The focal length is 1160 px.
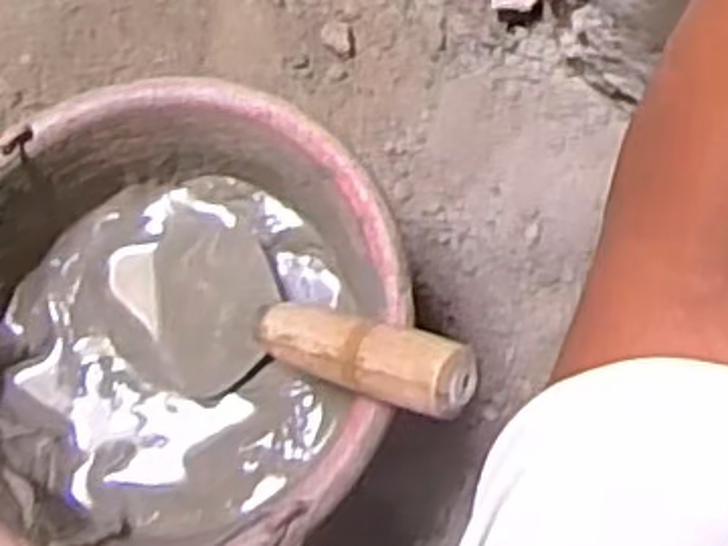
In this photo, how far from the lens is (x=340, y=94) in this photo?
0.770 meters

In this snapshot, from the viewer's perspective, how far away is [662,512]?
0.795ft

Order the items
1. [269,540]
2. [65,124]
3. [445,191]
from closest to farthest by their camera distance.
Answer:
[269,540] < [65,124] < [445,191]

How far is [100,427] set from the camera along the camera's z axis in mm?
624

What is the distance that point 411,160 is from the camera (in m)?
0.751

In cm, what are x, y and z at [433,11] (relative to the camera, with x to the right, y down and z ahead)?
(4.7, -17.5, 76.9)

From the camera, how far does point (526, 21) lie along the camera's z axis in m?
0.747

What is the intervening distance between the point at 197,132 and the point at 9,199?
0.103m

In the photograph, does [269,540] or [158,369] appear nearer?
[269,540]

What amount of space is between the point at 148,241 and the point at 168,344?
0.064 meters

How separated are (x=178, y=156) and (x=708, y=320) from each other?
1.404ft

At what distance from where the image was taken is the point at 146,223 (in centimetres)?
65.7

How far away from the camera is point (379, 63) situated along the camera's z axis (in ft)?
2.534

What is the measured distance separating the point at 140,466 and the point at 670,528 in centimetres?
42.3

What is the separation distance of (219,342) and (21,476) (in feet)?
0.405

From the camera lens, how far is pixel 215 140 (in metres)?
0.616

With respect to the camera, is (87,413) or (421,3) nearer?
(87,413)

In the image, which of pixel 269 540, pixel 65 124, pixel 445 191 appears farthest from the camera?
pixel 445 191

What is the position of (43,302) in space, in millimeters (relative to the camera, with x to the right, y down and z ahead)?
(-177, 16, 646)

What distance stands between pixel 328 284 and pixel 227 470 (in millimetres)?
114

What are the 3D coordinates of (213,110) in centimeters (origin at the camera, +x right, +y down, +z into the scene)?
(-7.7, -8.3, 59.1)

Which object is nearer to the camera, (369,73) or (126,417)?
(126,417)

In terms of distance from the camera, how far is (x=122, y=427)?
0.622 m
